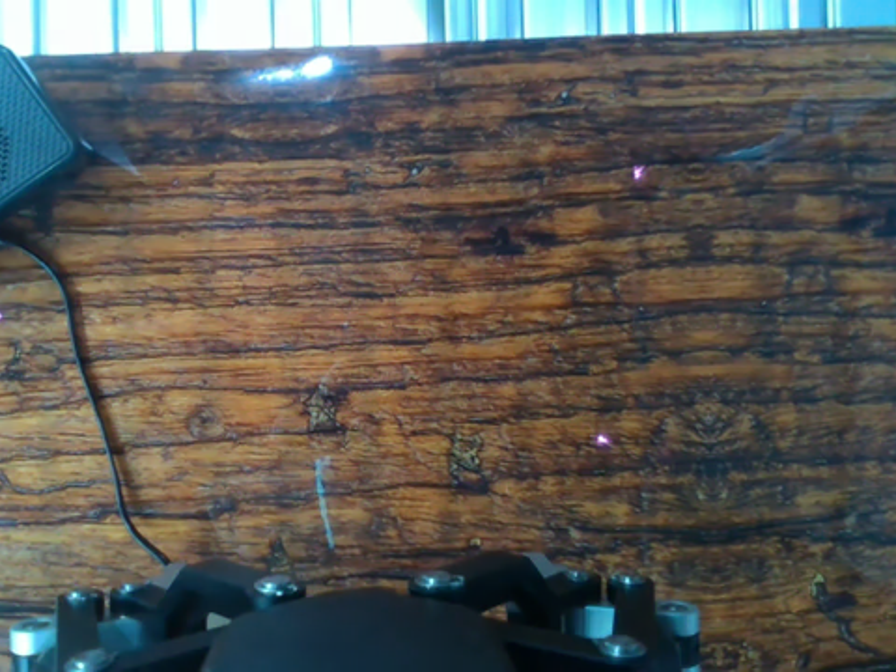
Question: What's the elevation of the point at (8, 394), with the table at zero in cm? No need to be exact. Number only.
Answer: 0

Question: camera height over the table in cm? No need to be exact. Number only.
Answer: 43

